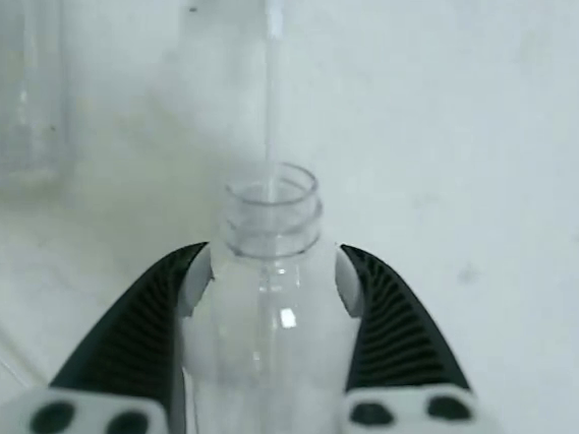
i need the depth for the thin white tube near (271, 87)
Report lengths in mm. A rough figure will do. about 135 millimetres
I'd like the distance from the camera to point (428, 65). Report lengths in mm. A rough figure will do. about 134 millimetres
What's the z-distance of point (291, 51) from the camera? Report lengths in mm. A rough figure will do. about 131 millimetres
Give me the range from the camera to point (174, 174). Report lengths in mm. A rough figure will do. about 143 millimetres
